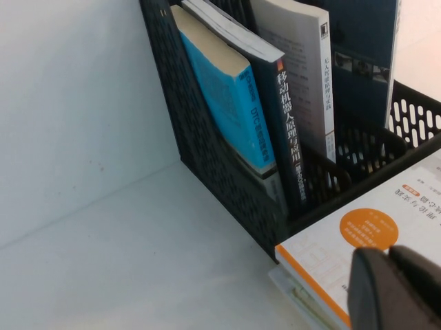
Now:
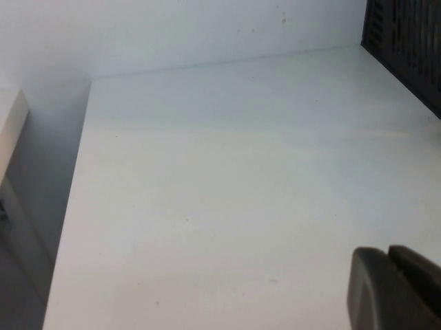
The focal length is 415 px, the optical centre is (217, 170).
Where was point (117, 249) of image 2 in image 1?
out of view
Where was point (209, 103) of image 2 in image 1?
[50, 290]
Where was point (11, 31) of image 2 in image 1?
out of view
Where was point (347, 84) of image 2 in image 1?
[178, 220]
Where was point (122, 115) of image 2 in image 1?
out of view
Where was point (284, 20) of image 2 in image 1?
[102, 168]
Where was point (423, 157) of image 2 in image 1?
[254, 300]
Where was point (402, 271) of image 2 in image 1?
on the gripper
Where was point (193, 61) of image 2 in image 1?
[23, 232]
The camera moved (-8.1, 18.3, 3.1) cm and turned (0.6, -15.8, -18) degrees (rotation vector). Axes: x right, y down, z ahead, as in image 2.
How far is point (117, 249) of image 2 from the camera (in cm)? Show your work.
Same point in image 1: out of view, so can't triangulate
Depth ≈ 33.0 cm
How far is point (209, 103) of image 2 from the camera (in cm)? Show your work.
Same point in image 1: (50, 290)
Lens distortion: small
Without the rotation = (50, 290) rotated by (-0.6, 15.8, 18) degrees = (144, 249)
Parallax in y = 249 - 103 = 146 px
Pixels from centre = 249 - 170 = 79 px
Depth = (focal length · move down - pixels from centre · move ahead) / parallax = (415 · 18.3 - 79 · 3.1) / 146 = (7594.5 - 244.9) / 146 = 7349.6 / 146 = 50.3 cm
